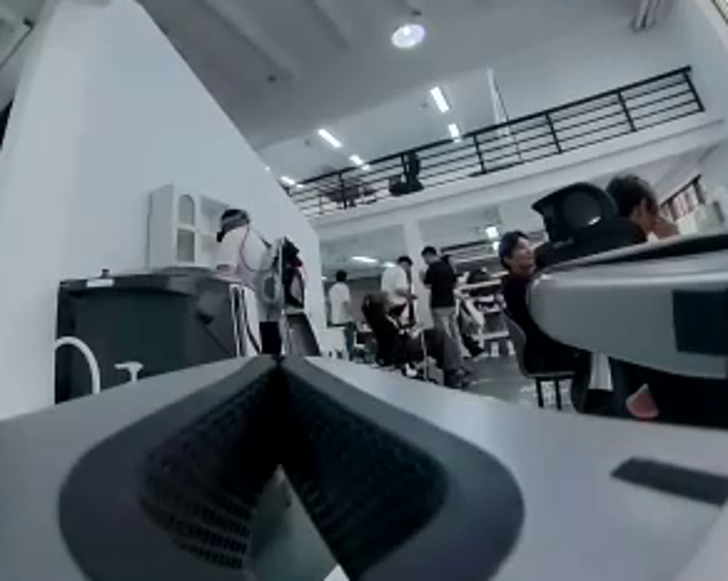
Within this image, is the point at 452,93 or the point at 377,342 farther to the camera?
the point at 452,93

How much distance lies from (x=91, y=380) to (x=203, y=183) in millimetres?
2384

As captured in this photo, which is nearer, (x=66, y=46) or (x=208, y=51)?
(x=66, y=46)

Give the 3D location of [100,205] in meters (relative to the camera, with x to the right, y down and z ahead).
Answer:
(-1.674, -0.467, 1.995)

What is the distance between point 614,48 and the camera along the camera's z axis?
5328mm

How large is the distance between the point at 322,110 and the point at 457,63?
2.681 m

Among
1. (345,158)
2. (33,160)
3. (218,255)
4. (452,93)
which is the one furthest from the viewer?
(345,158)

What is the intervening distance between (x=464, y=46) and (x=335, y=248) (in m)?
4.549

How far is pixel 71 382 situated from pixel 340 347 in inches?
141.60

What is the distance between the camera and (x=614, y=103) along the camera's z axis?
5299 mm

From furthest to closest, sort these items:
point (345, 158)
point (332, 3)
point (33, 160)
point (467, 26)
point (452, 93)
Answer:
point (345, 158)
point (452, 93)
point (467, 26)
point (332, 3)
point (33, 160)

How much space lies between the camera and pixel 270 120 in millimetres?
6851

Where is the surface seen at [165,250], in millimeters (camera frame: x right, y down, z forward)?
(-1377, -228, 2406)

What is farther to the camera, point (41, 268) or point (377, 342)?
point (377, 342)

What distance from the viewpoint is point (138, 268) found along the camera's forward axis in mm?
2324

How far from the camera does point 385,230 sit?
671.1 cm

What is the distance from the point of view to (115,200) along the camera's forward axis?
6.956 feet

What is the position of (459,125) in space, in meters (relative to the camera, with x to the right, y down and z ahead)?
(2.098, -3.264, 7.326)

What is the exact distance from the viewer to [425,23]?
19.360 feet

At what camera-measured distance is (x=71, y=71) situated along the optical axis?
1.046 m

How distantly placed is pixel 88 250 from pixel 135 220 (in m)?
0.469

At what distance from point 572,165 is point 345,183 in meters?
3.940

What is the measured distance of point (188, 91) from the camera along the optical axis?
9.439 ft
